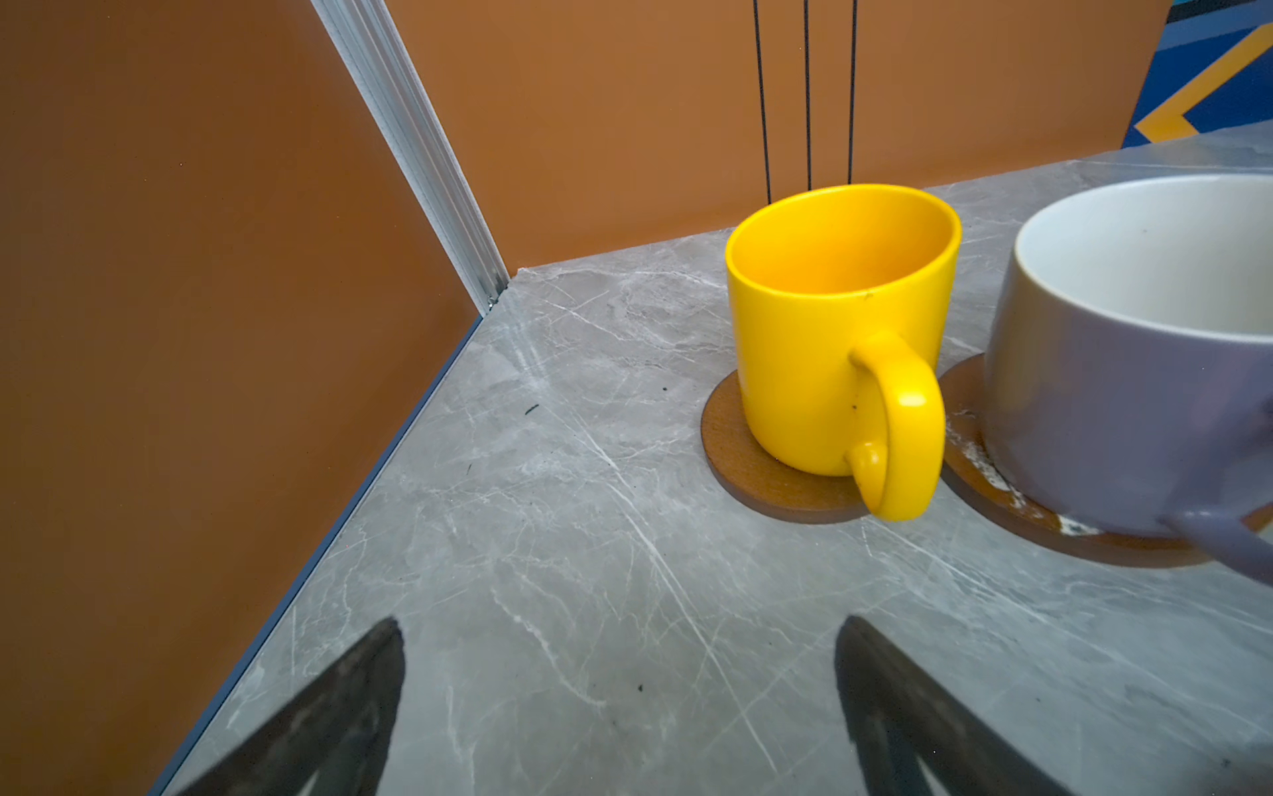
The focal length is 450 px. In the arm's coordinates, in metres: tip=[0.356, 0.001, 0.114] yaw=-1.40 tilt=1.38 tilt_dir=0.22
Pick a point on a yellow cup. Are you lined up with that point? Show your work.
Yellow cup: pixel (827, 331)
Going straight down, the gripper lands at: (692, 785)
Offset right in the picture ~ 0.075 m
Offset up in the picture ~ 0.087 m
Picture right, in the arm's axes = (cos(yaw), sin(yaw)) = (cos(-1.40), sin(-1.40)) = (0.170, -0.985)
Picture up, in the arm's axes = (-sin(yaw), cos(yaw)) = (0.985, 0.170)
Move = offset right * picture right + offset up * picture up = 0.075 * (0.170, -0.985) + 0.087 * (0.985, 0.170) = (0.098, -0.059) m
Goal = tip + move = (0.356, 0.001) + (0.098, -0.059) = (0.454, -0.058) m
Distance to move = sqrt(0.098**2 + (-0.059)**2) = 0.114 m
Lined up (within 0.02 m)? 0.114 >= 0.02, so no
